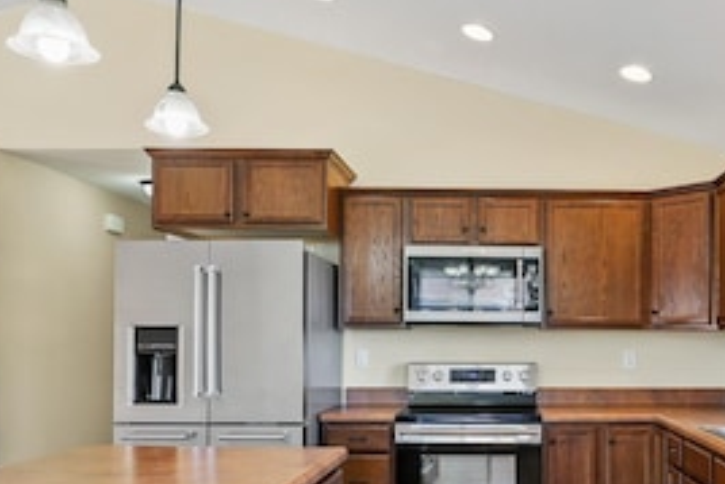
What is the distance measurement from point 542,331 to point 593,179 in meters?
1.00

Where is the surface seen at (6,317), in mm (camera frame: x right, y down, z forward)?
(-2153, 531, 5237)

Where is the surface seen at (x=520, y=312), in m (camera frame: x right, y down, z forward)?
(0.91, 0.40, 4.15)

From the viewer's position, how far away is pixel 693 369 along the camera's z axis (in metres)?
4.24

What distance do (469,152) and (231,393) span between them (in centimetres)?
204

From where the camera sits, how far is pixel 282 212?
14.0 ft

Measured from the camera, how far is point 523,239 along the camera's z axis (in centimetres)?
426

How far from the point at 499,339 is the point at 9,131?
3.27 metres

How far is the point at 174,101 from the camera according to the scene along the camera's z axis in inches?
112

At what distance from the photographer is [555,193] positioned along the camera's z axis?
4268 millimetres

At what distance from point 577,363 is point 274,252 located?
6.30 feet

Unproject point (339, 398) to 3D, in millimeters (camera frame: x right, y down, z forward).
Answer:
(-117, 969, 4570)

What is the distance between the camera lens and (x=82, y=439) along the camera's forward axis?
598 centimetres

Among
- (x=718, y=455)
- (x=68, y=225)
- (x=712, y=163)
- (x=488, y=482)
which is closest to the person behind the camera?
(x=718, y=455)

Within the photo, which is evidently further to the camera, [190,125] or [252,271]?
[252,271]

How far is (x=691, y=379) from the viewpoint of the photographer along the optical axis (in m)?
4.23

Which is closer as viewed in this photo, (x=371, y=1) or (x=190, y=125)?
(x=190, y=125)

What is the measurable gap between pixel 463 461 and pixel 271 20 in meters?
2.82

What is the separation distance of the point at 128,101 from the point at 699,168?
11.6 feet

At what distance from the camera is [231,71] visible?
5.07 metres

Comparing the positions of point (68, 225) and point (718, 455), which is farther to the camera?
point (68, 225)

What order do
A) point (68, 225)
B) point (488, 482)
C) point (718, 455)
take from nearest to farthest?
point (718, 455)
point (488, 482)
point (68, 225)

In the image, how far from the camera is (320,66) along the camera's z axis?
4983 millimetres
